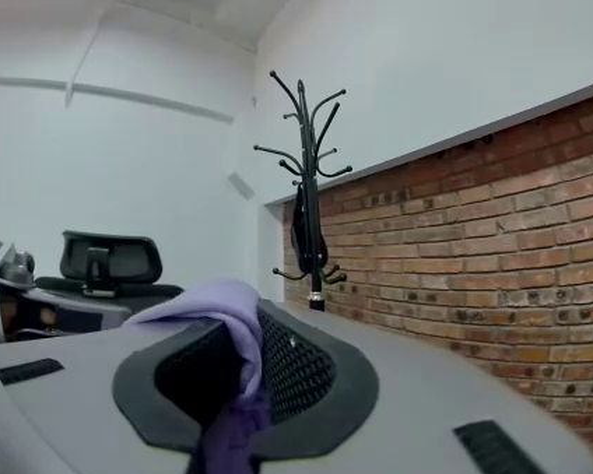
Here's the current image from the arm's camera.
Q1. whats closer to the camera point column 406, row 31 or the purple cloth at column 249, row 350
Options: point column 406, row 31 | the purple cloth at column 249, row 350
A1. the purple cloth at column 249, row 350

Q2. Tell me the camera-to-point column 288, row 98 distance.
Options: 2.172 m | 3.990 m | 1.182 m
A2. 1.182 m

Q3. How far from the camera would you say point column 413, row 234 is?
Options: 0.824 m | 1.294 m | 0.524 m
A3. 0.824 m

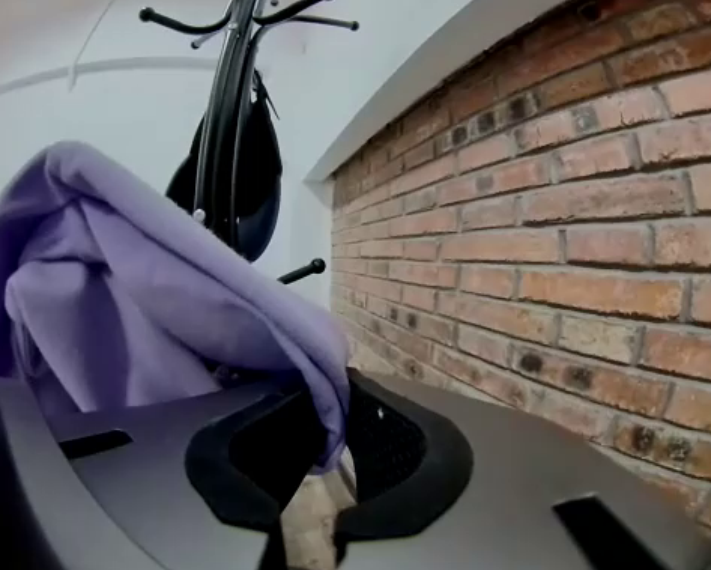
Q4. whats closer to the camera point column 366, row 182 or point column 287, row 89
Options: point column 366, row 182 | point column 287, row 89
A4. point column 366, row 182

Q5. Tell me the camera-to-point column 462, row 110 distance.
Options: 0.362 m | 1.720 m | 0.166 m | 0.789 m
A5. 0.362 m

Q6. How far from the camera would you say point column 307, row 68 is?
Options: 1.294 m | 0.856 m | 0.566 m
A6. 0.856 m

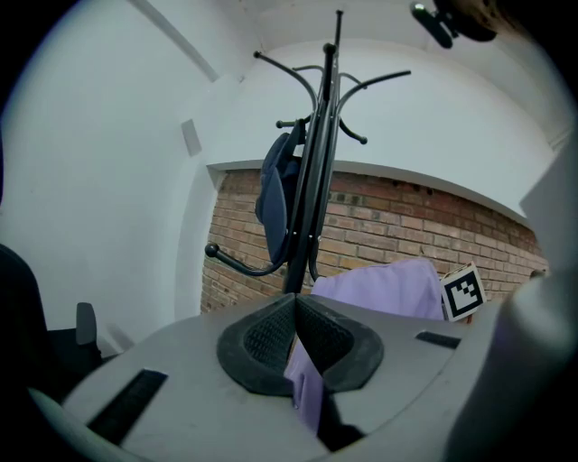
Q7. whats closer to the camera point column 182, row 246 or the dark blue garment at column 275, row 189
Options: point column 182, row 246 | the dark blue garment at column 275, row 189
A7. the dark blue garment at column 275, row 189

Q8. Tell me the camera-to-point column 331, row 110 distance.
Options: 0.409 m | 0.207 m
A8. 0.207 m

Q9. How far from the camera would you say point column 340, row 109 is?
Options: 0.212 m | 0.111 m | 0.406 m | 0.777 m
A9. 0.212 m

